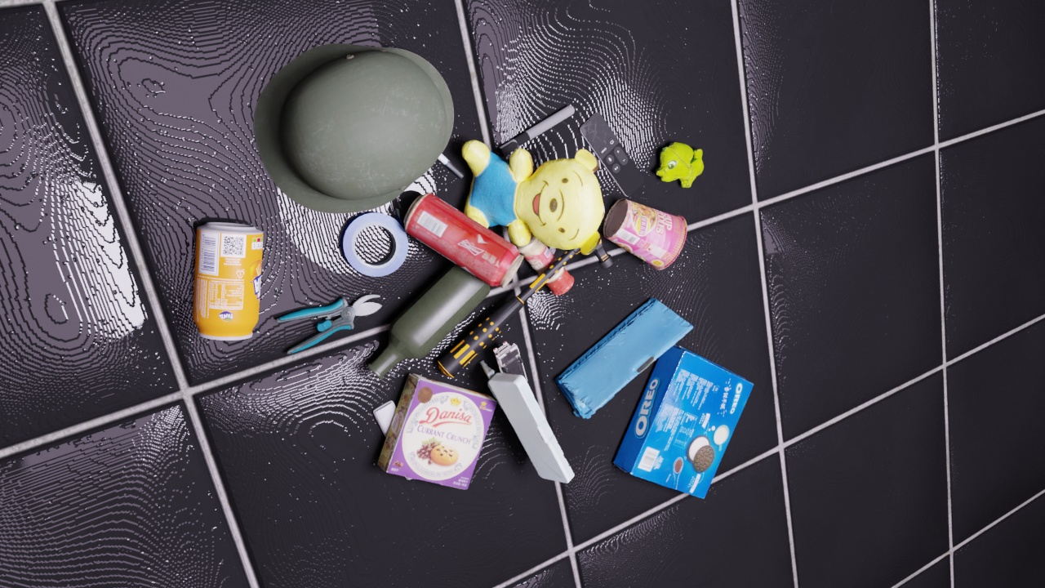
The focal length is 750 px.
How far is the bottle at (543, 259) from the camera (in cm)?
117.7
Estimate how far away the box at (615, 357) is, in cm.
124.7
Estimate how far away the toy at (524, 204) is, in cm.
108.2
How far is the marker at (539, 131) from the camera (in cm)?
114.5
